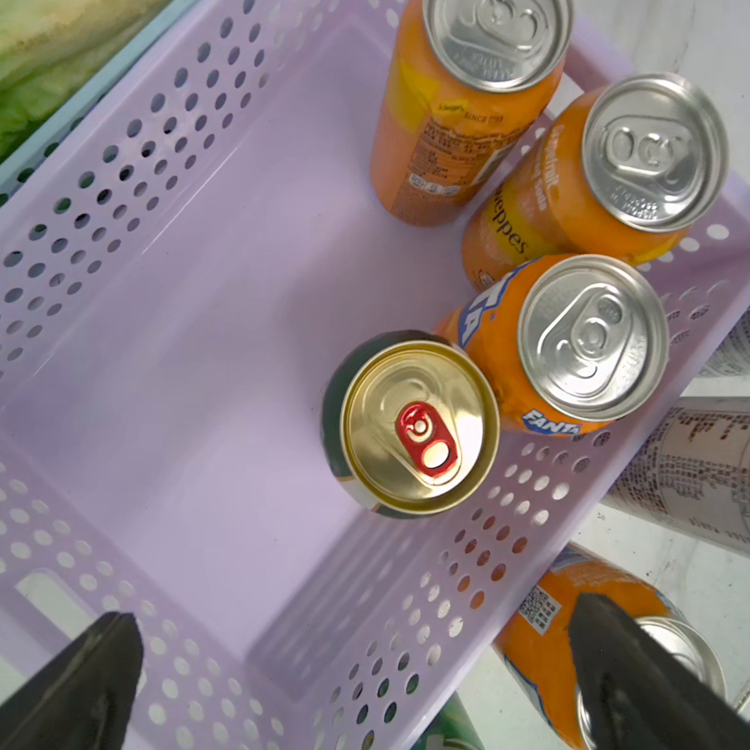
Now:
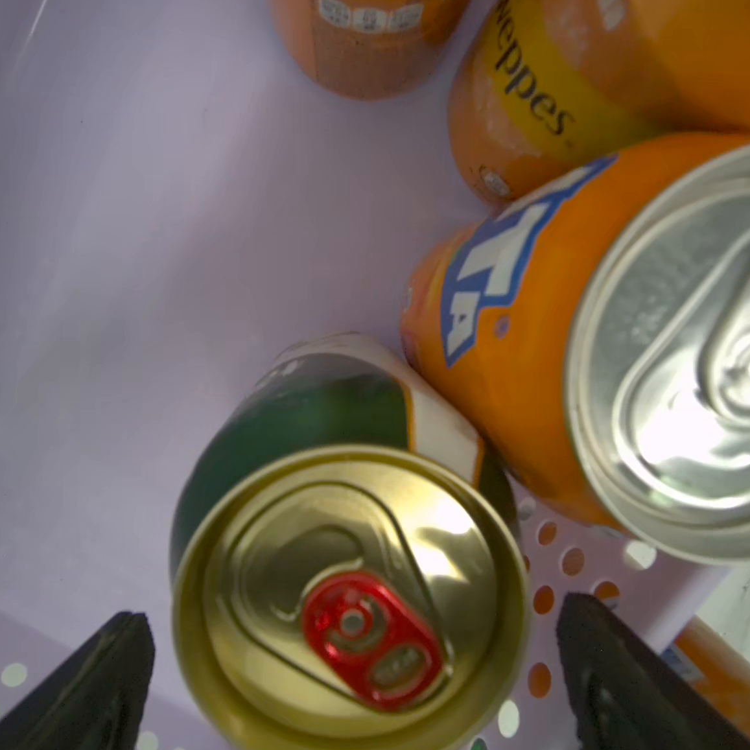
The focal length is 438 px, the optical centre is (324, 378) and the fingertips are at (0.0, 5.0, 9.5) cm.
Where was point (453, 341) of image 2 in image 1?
[466, 335]
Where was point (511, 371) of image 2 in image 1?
[496, 333]
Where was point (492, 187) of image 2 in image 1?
[484, 281]
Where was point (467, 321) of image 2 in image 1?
[475, 321]
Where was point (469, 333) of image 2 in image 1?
[476, 325]
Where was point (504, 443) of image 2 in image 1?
[490, 371]
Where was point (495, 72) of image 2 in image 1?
[492, 222]
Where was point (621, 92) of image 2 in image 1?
[549, 237]
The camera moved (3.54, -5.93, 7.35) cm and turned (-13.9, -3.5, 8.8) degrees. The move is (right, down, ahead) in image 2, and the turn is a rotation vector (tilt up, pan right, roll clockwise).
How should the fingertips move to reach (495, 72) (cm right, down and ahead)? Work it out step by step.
Match in image 1: (492, 222)
Lens distortion: small, but non-square pixels can throw off triangulation
Depth ≈ 11.2 cm
Right of the camera ≈ 4.4 cm
Down from the camera ≈ -7.4 cm
Offset = (right, down, depth) − fingertips = (4.4, -7.4, 11.2) − (0.0, 5.0, 9.5) = (4.4, -12.4, 1.7) cm
Would the fingertips close on that exact spot? no
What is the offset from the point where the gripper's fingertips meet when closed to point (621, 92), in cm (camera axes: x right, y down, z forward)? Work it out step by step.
Match in image 1: (549, 237)
Lens distortion: small
Corrected for the turn = (549, 237) rotated by (13.9, 3.5, -8.8) degrees = (579, 56)
Parallax in x = 579 − 621 = -42 px
Pixels from centre = 579 − 324 = 255 px
Depth = (focal length × move right − pixels from centre × move ahead) ÷ parallax = (438 × 3.54 − 255 × 7.35) ÷ (-42) = (1550.52 − 1874.25) ÷ (-42) = -323.73 ÷ (-42) = 7.7 cm
Right of the camera ≈ 5.3 cm
Down from the camera ≈ -4.7 cm
Offset = (right, down, depth) − fingertips = (5.3, -4.7, 7.7) − (0.0, 5.0, 9.5) = (5.3, -9.7, -1.8) cm
Would the fingertips close on that exact spot? no
